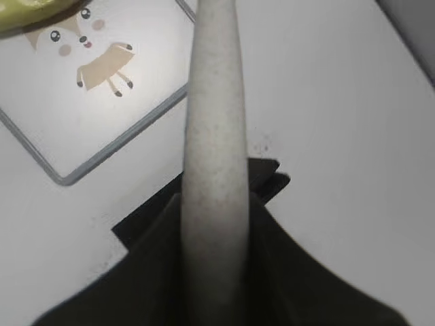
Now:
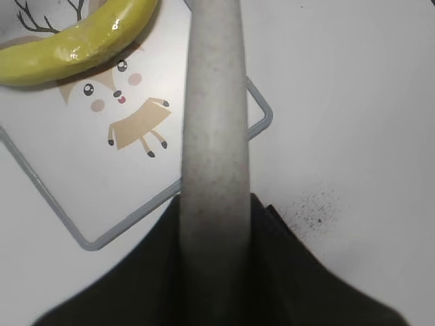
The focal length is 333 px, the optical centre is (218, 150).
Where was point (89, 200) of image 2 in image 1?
[62, 139]
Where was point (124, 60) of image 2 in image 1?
[86, 8]
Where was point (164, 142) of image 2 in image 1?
[130, 82]
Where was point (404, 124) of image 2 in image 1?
[329, 61]
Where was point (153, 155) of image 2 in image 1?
[121, 95]
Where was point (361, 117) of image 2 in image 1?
[296, 57]
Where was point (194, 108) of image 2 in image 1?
moved
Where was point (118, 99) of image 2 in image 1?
[84, 44]
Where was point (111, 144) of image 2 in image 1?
[80, 85]
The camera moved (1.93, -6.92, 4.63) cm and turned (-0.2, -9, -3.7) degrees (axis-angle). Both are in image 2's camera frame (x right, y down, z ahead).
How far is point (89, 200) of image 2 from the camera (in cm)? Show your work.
In image 1: (62, 139)
Lens distortion: small
Without the rotation = (62, 139) rotated by (0.2, 9, 3.7) degrees = (123, 131)
Shift in y = 131 - 200 = -69 px
Pixels from centre = 131 - 150 = -19 px
Depth = (focal length * move down - pixels from centre * move ahead) / shift = (333 * (-6.92) - (-19) * 4.63) / (-69) = (-2304.36 - (-87.97)) / (-69) = -2216.39 / (-69) = 32.1 cm
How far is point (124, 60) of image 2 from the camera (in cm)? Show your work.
In image 1: (86, 8)
Lens distortion: small
Without the rotation = (86, 8) rotated by (0.2, 9, 3.7) degrees = (152, 7)
Shift in y = 7 - 60 = -53 px
Pixels from centre = 7 - 150 = -143 px
Depth = (focal length * move down - pixels from centre * move ahead) / shift = (333 * (-6.92) - (-143) * 4.63) / (-53) = (-2304.36 - (-662.09)) / (-53) = -1642.27 / (-53) = 31.0 cm
